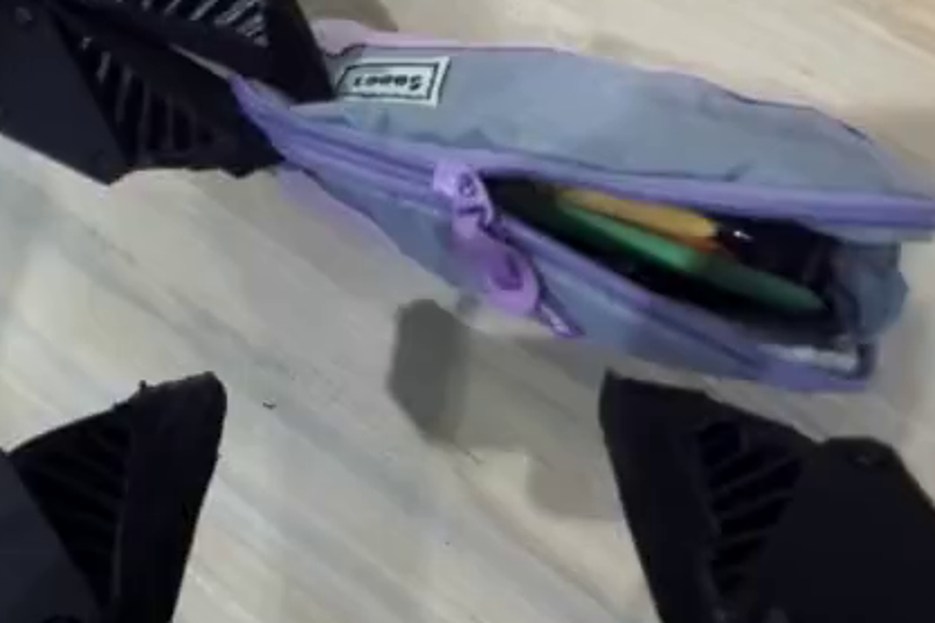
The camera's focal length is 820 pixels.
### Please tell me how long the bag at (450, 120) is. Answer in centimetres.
Approx. 20.0cm

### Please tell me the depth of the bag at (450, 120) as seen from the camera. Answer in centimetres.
Approx. 23.6cm

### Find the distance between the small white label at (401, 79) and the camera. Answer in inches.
Approx. 10.4in

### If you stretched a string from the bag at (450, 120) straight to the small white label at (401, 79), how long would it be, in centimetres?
Approx. 3.8cm

